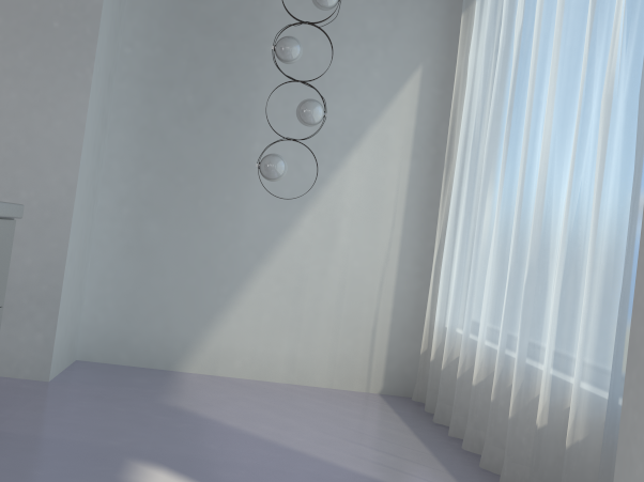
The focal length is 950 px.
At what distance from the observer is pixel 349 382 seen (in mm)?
6092

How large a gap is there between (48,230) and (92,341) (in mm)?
1110

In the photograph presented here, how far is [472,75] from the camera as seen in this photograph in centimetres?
548

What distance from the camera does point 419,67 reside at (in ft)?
20.1

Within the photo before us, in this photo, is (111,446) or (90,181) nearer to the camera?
(111,446)

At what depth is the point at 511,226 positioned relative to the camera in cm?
446

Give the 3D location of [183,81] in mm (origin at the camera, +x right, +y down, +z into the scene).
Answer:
(-877, -1010, 5981)

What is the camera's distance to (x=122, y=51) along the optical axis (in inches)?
234

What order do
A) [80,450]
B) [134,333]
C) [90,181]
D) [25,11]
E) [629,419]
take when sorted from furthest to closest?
[134,333] > [90,181] > [25,11] > [80,450] > [629,419]

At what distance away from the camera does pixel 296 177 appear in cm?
605

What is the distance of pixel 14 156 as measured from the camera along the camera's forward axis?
5.05m

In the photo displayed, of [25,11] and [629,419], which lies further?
[25,11]

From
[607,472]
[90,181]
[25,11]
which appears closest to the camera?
[607,472]

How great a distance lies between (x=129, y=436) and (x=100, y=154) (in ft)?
7.26

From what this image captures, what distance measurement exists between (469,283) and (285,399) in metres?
1.33

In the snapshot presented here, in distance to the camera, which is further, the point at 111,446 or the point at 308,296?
the point at 308,296

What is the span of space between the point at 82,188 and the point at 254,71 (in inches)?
55.3

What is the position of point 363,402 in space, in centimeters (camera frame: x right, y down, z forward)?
(25, 96, 570)

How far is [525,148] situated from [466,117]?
4.25ft

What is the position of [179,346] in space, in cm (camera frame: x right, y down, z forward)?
(-89, 66, 600)

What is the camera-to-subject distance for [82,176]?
5228 millimetres

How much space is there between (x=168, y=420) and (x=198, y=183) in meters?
1.94

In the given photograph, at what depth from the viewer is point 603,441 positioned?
9.69 ft
